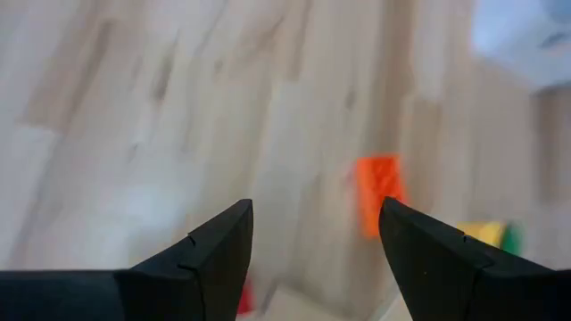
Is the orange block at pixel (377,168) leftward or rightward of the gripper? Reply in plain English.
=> From what I can see, right.
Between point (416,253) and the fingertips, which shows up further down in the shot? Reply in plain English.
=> In the shot, point (416,253) appears further down.
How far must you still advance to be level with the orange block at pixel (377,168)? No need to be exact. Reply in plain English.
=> Still 0.13 metres.
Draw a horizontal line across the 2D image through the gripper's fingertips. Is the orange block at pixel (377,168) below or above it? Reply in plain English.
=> In the 2D image, the orange block at pixel (377,168) is above the gripper's fingertips.
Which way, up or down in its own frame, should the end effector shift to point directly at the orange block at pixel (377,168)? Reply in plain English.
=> It's down in the gripper's frame.
